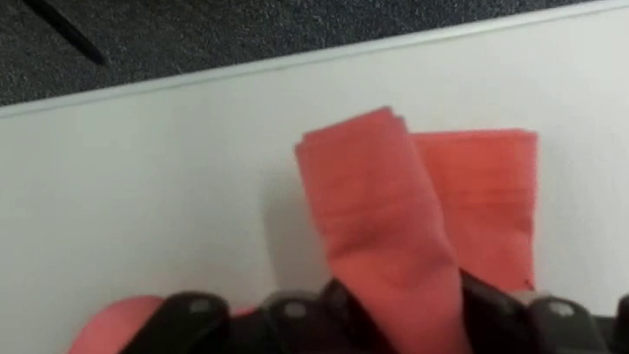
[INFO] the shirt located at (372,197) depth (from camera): 14.9 cm.
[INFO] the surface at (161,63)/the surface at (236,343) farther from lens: The surface at (161,63).
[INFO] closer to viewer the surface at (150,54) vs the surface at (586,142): The surface at (586,142).
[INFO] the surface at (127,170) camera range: 19.7 cm.
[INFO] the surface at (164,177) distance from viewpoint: 19.8 cm.
